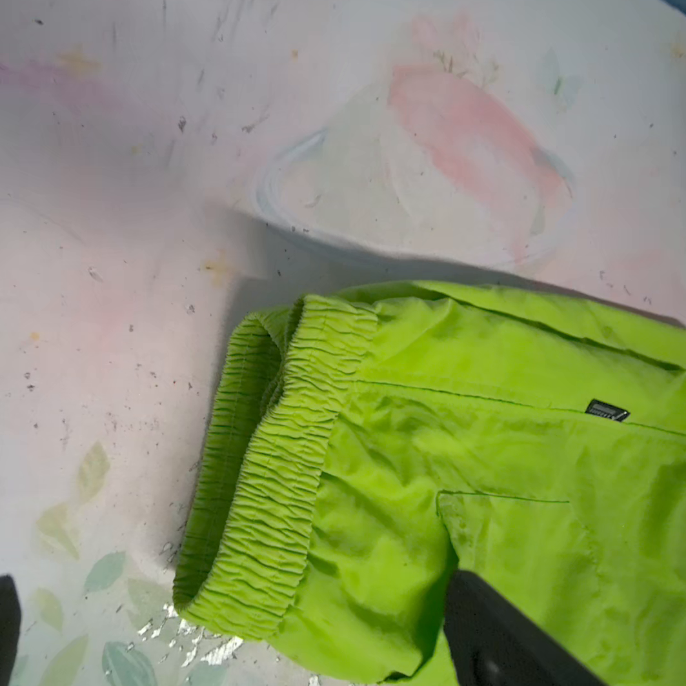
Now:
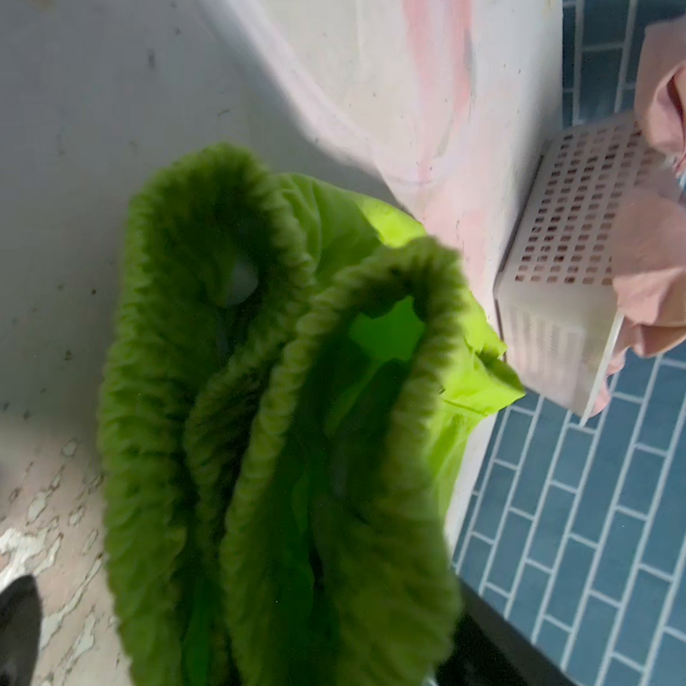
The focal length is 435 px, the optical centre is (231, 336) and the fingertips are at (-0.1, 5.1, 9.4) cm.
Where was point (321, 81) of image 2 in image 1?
[380, 241]
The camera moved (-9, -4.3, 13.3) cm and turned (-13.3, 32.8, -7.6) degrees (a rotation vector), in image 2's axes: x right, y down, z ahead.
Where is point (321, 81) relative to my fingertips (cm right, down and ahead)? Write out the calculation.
Match in image 1: (380, 241)
Lens distortion: small
Without the rotation = (380, 241) rotated by (13.3, -32.8, 7.6) degrees = (144, 136)
Disparity in x = 144 - 321 = -177 px
Pixels from centre = 144 - 231 = -87 px
Depth = (focal length * move right - pixels from centre * move ahead) / disparity = (435 * (-9) - (-87) * 13.3) / (-177) = (-3915 - (-1157.1)) / (-177) = -2757.9 / (-177) = 15.6 cm
Right of the camera: about 3.2 cm
Down from the camera: about -8.6 cm
From the fingertips = (right, down, depth) - fingertips = (3.2, -8.6, 15.6) - (-0.1, 5.1, 9.4) = (3.3, -13.7, 6.2) cm
If I closed now, would that point be between the fingertips? no
